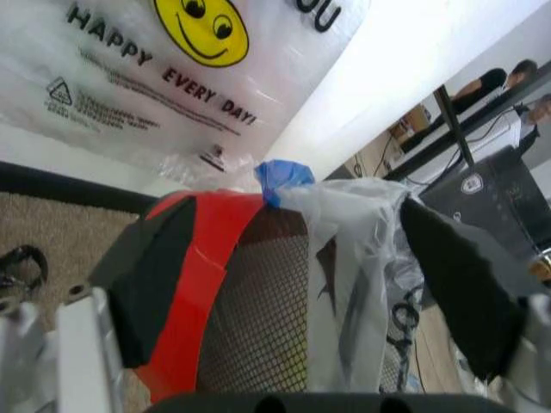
> Going by depth from the camera, is the spot at 60,96 the nearer one relative to the spot at 180,176? Yes or no?
yes
> Estimate the distance from the camera to the spot at 473,20. Tell me briefly.
It's roughly 47.1 centimetres from the lens.
> Given 70 centimetres, is the spot at 327,95 nearer the camera than that? Yes or no?
yes
> Does the spot at 264,149 or the spot at 119,16 sit farther from the camera? Tell me briefly.
My answer is the spot at 264,149.
> What's the as-the-crow-flies distance from the spot at 264,149 to the spot at 284,136? Tell me briefly.
It's about 11.6 centimetres.
